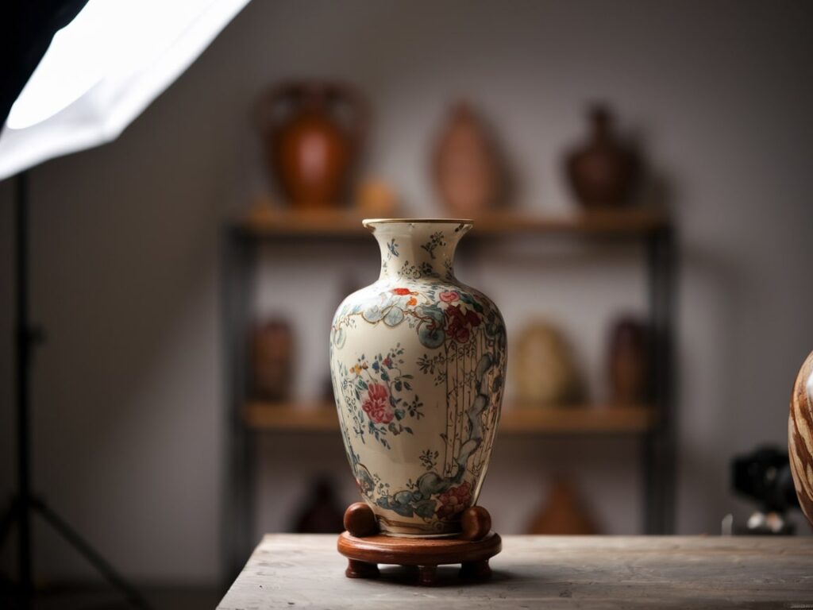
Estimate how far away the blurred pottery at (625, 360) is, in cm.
297.7
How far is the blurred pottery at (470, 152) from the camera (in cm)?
299.4
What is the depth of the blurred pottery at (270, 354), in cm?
299.6
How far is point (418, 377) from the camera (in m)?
1.202
